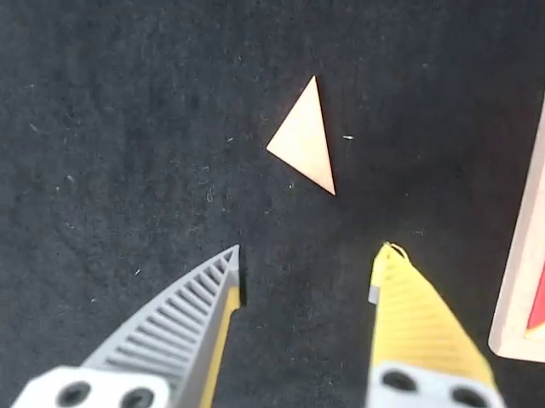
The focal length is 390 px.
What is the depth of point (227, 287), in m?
0.111
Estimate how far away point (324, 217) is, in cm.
17.1
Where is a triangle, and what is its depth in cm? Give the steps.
Pixel: (304, 143)
Edge pixels: (267, 145), (325, 135)
Size in pixels = sqrt((325 - 267)**2 + (145 - 135)**2) = 59 px
True size ~ 2.5 cm
Depth = focal length * true size / size in pixels = 390 * 2.5 / 59 = 16.5 cm
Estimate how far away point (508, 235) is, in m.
0.166
